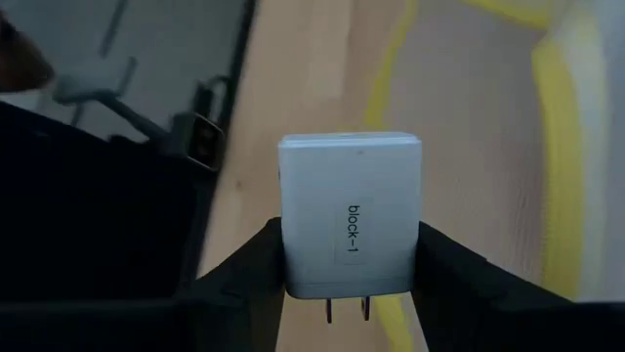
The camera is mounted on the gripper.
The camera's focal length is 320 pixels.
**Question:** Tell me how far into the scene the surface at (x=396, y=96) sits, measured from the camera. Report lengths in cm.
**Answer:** 27.0 cm

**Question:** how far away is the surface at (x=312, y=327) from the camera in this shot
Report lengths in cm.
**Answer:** 22.4 cm

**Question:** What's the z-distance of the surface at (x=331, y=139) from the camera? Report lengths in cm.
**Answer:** 8.1 cm

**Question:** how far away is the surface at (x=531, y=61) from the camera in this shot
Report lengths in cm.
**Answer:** 23.9 cm

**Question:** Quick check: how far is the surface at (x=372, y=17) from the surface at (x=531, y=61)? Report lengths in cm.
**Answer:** 14.6 cm

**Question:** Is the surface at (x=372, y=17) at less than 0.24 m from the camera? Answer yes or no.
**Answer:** no

